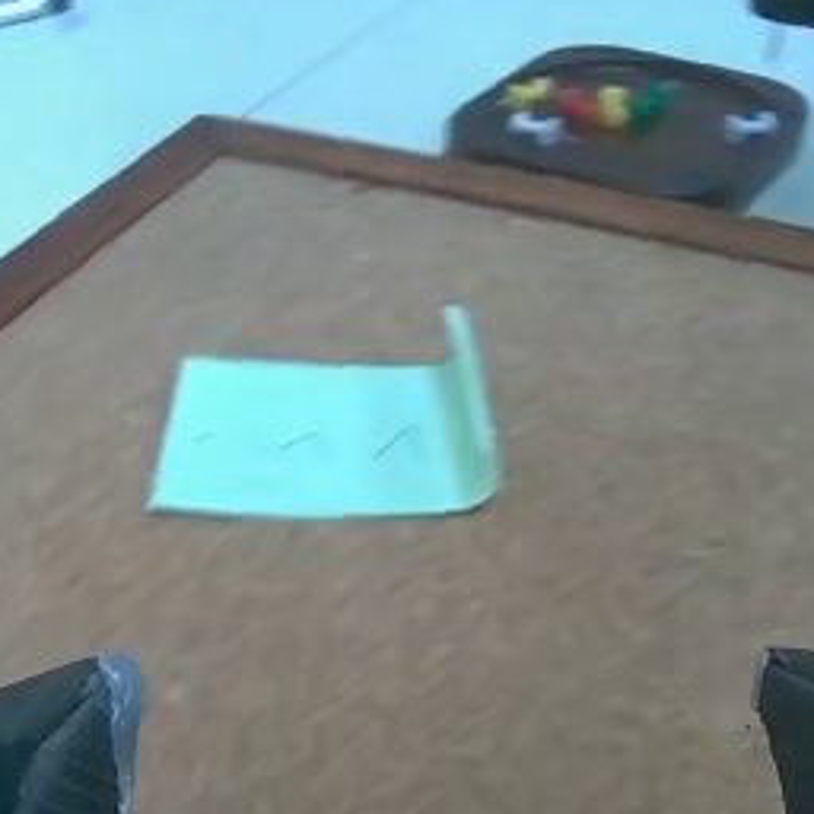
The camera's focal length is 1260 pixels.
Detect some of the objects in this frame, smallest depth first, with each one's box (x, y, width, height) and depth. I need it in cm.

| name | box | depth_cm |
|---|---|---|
| light green sticky note | [153, 305, 346, 213] | 24.9 |
| dark brown tray | [448, 45, 360, 165] | 34.2 |
| colorful push pin | [556, 89, 48, 45] | 36.3 |
| colorful push pin | [502, 76, 51, 35] | 36.8 |

